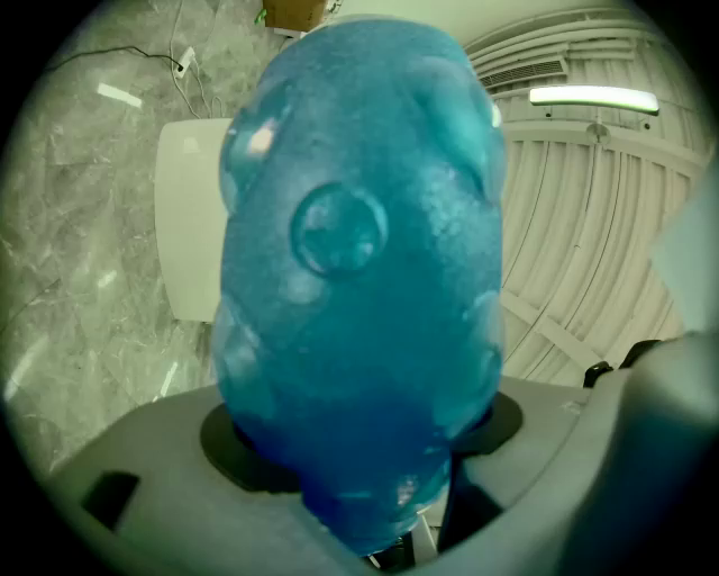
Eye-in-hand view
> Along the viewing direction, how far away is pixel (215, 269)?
90.9 centimeters
